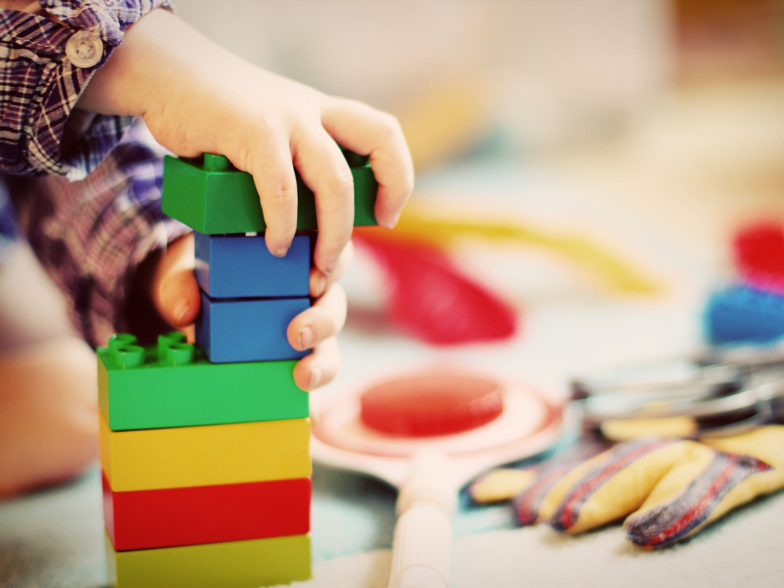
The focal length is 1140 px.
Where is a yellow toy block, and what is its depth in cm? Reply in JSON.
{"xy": [206, 454], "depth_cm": 34.8}
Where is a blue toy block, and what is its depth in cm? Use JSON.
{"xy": [251, 267], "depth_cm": 34.3}
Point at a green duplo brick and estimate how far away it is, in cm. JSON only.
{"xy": [238, 196], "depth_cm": 33.3}
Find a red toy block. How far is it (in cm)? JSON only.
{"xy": [206, 514], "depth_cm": 35.0}
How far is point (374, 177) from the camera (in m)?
0.354
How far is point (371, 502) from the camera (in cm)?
41.4
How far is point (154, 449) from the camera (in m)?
0.344
